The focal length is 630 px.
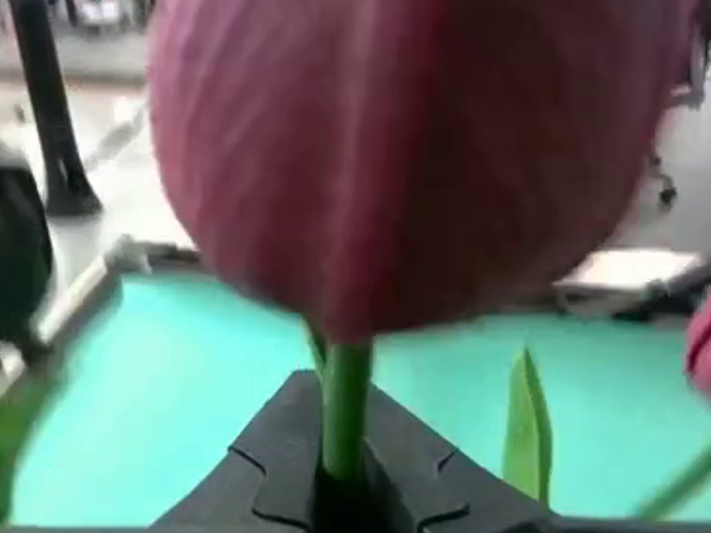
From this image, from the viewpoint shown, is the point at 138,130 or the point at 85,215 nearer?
the point at 85,215

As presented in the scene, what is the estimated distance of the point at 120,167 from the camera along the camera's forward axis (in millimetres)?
3017

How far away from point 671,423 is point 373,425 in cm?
51.1

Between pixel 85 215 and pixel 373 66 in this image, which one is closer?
pixel 373 66

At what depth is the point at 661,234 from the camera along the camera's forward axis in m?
2.726

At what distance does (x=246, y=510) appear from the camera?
5.9 centimetres

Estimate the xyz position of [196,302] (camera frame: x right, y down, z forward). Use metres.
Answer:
(-0.165, 0.037, 0.630)

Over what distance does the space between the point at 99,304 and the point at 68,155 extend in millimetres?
2142

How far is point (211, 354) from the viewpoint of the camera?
56.5 cm

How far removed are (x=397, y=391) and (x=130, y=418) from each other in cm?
22.5

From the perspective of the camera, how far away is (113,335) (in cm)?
58.3

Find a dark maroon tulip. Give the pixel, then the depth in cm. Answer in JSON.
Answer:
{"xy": [424, 118], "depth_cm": 6.0}

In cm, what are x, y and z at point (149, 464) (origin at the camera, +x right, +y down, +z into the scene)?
(-15.7, 15.1, 45.5)

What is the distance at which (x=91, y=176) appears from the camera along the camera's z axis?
2.930m

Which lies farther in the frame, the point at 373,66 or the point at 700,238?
the point at 700,238

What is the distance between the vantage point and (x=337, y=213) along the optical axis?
0.210 feet

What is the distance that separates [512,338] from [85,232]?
2.285 m

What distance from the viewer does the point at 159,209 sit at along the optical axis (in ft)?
8.742
